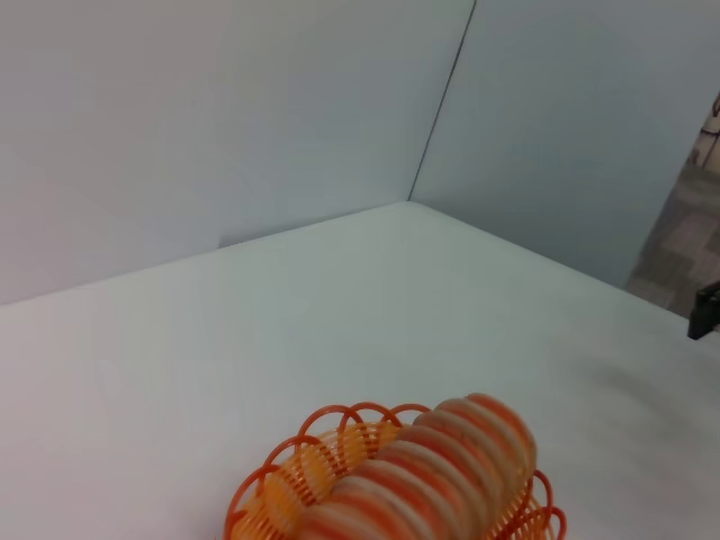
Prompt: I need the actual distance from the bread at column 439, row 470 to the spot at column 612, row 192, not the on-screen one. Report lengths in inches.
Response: Roughly 27.5 in.

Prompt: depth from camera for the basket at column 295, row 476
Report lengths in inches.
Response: I'd estimate 12.6 in.

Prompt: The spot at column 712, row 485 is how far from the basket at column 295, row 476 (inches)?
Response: Just about 12.9 in.

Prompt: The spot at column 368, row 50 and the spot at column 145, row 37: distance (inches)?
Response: About 11.4 in, straight-line.

